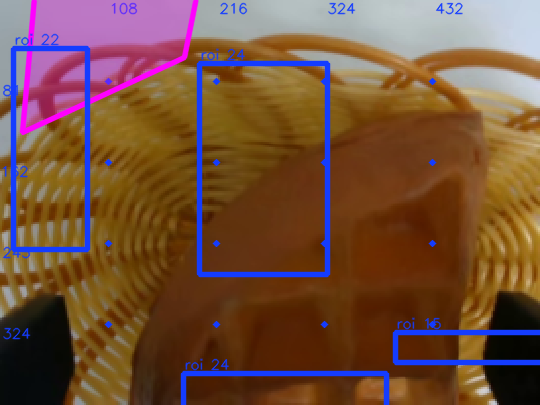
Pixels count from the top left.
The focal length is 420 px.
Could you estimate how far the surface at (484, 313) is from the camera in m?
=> 0.146
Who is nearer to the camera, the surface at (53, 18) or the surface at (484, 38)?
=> surface at (484, 38)
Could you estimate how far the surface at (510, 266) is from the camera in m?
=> 0.142
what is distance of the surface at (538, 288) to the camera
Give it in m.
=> 0.139
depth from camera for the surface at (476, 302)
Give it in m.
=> 0.146
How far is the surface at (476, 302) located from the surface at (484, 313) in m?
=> 0.005
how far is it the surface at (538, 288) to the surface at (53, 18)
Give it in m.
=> 0.195
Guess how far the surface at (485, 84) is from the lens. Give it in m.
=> 0.135
